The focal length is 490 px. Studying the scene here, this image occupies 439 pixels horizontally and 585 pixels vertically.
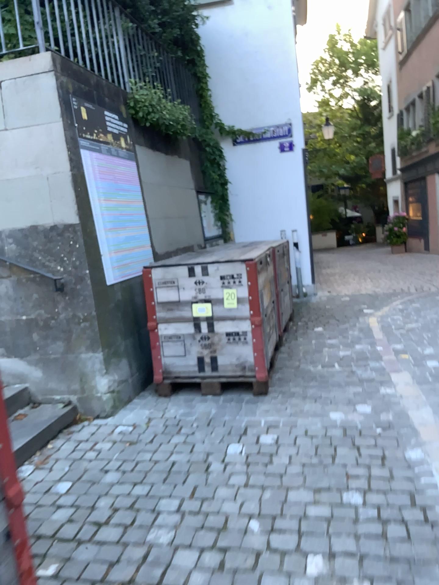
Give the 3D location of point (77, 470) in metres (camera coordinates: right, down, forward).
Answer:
(-0.74, 0.97, 2.56)

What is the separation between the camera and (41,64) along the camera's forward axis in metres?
3.13

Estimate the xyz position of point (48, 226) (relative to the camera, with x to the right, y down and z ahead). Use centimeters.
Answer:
(-112, -39, 320)

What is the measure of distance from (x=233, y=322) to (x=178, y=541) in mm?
1640

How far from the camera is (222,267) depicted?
335 cm

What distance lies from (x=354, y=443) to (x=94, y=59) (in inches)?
136

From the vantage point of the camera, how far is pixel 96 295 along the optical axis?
3266 millimetres

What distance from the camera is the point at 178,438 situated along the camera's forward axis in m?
2.82

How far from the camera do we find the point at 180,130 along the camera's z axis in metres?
4.97

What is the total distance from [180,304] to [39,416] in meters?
1.16

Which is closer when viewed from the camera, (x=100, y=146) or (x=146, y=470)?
(x=146, y=470)

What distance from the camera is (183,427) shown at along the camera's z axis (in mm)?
2973

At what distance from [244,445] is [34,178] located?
2.14m

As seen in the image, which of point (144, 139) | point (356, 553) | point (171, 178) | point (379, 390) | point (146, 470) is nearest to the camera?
point (356, 553)

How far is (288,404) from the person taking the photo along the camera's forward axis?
126 inches

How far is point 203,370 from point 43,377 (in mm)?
1090

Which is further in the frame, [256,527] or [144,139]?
[144,139]

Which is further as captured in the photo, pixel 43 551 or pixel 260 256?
pixel 260 256

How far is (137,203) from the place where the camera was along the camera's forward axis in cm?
400

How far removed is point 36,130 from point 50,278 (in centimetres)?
96

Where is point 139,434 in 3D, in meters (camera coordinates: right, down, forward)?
(-0.47, 0.89, 2.93)

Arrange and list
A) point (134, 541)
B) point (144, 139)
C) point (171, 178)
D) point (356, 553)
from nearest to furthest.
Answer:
point (356, 553)
point (134, 541)
point (144, 139)
point (171, 178)

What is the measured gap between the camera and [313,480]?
2271mm
